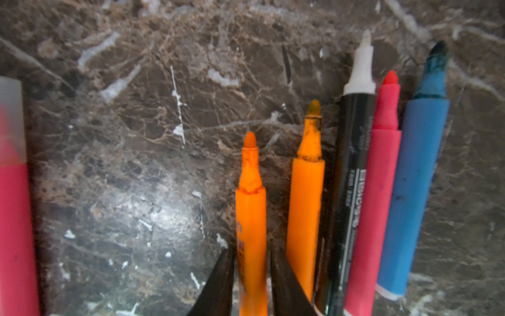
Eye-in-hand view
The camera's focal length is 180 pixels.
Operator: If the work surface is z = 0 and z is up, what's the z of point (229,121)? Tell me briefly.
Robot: Its height is 0.0 centimeters.
